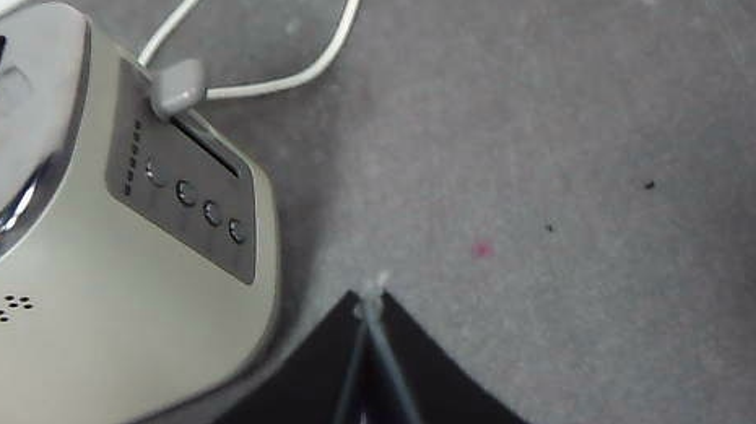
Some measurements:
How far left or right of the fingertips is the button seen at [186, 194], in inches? It comes to 3.7 inches to the left.
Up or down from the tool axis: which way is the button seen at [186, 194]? You'd move down.
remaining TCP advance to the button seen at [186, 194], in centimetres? Around 20.9 centimetres forward.
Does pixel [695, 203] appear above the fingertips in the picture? Yes.
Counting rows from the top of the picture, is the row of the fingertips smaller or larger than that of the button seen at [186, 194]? The row number is larger for the fingertips.
